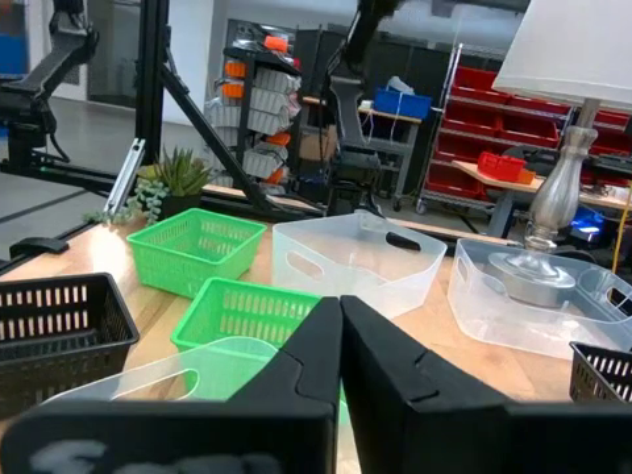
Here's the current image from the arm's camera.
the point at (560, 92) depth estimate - 501 millimeters
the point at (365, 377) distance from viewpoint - 79 millimeters
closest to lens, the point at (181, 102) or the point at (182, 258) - the point at (182, 258)
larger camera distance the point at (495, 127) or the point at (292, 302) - the point at (495, 127)
